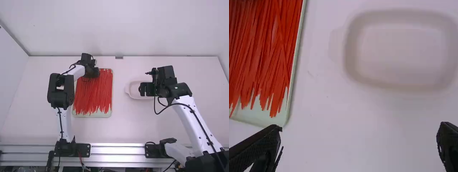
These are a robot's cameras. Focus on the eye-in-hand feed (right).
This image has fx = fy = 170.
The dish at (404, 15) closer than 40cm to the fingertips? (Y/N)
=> Y.
